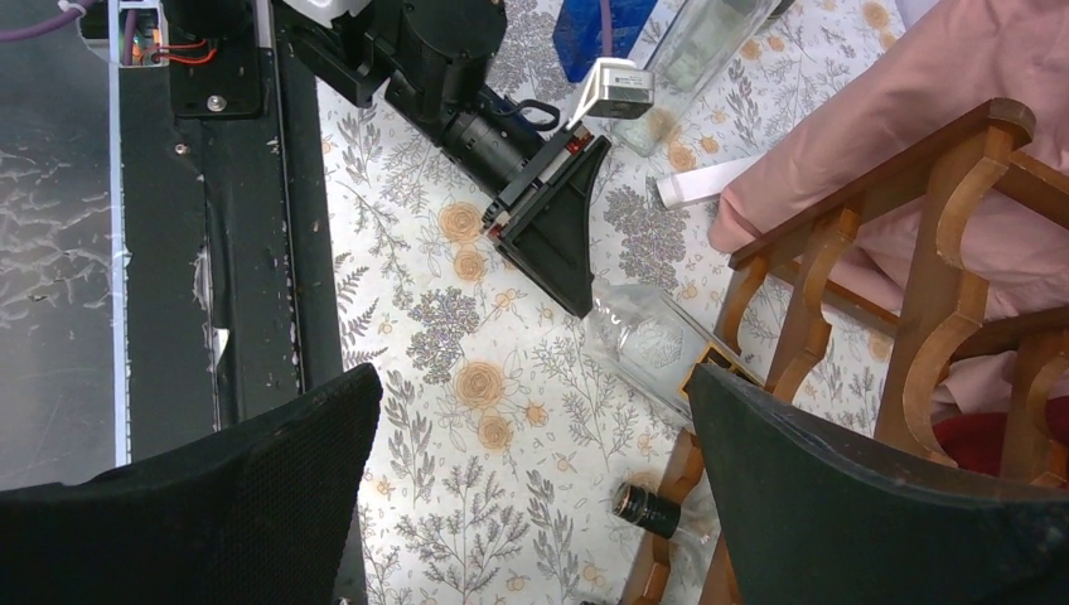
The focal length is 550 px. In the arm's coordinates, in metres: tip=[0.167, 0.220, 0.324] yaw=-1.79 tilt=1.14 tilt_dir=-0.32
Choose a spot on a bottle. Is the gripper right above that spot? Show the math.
Bottle: at (702, 30)
Where the gripper would land: (461, 428)
Error right in the picture: about 0.164 m
Error up in the picture: about 0.290 m
Picture right, in the arm's axes = (cos(yaw), sin(yaw)) = (cos(-1.79), sin(-1.79)) = (-0.217, -0.976)
Picture up, in the arm's axes = (-sin(yaw), cos(yaw)) = (0.976, -0.217)
Move = error right * picture right + error up * picture up = 0.164 * (-0.217, -0.976) + 0.290 * (0.976, -0.217) = (0.247, -0.223) m
Goal = tip + move = (0.167, 0.220) + (0.247, -0.223) = (0.414, -0.003) m
Length of the move = sqrt(0.247^2 + (-0.223)^2) = 0.333 m
Lined up (within 0.02 m)? 0.333 >= 0.02, so no
